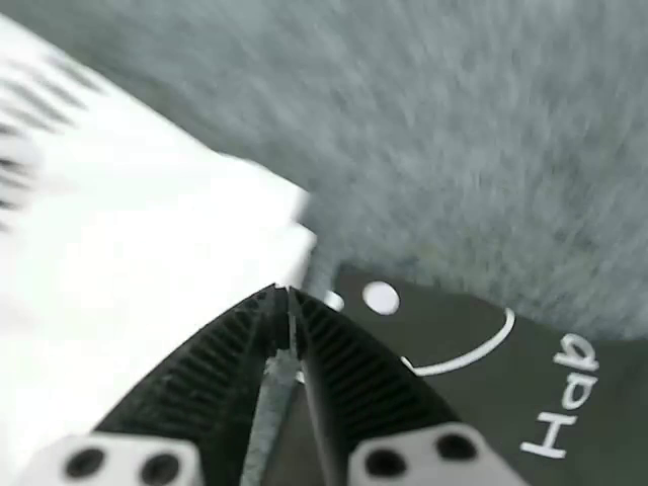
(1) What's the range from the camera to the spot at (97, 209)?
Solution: Looks like 15.0 centimeters.
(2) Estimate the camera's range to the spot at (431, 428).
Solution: That's 8.2 centimeters.
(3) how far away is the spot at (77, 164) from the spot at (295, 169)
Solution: Looks like 6.9 centimeters.
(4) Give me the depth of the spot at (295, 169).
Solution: Roughly 15.4 centimeters from the viewpoint.
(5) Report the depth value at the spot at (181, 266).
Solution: 15.7 centimeters.
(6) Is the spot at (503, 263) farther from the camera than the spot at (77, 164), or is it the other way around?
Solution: the spot at (503, 263)
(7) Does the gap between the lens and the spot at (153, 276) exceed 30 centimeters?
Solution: No.
